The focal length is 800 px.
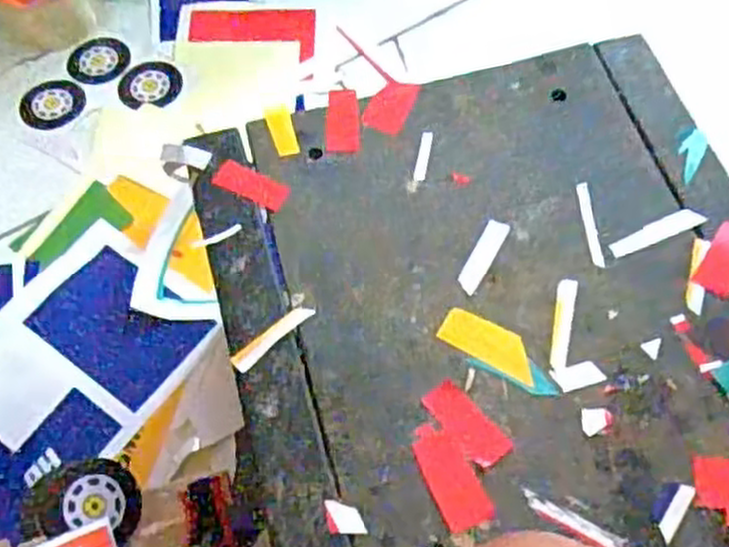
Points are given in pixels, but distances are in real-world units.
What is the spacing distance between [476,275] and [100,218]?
0.364m

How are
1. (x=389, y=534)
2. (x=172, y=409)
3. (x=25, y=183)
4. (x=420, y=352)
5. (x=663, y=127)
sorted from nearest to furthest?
(x=389, y=534) < (x=420, y=352) < (x=663, y=127) < (x=172, y=409) < (x=25, y=183)

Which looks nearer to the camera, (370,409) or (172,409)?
(370,409)

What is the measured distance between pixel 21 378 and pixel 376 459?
34.0 centimetres

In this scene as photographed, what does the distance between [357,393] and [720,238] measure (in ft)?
0.638

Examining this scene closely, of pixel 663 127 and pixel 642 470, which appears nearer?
pixel 642 470

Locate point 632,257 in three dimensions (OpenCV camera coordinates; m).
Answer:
(0.131, -0.008, 0.391)

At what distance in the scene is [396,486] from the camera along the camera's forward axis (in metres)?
0.342

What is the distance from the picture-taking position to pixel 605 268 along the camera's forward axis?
0.390m

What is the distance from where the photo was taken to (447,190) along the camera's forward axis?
0.414 meters

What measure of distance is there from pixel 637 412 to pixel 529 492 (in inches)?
2.41

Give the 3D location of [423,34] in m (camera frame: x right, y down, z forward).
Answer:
(0.054, -0.218, 0.729)

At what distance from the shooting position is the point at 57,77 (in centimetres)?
70.5

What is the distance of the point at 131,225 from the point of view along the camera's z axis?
629 millimetres

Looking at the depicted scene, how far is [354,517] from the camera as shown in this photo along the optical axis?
0.337m

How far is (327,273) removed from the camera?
15.44 inches

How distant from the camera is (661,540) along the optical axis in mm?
328

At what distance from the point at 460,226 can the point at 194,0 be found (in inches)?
18.12

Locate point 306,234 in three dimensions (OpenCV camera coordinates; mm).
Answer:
(-30, -20, 403)

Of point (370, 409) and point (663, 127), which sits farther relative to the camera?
point (663, 127)

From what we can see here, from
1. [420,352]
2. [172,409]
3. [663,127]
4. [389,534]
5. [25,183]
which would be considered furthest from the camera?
[25,183]

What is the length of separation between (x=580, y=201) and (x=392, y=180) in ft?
0.316

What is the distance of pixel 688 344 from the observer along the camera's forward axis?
1.209ft
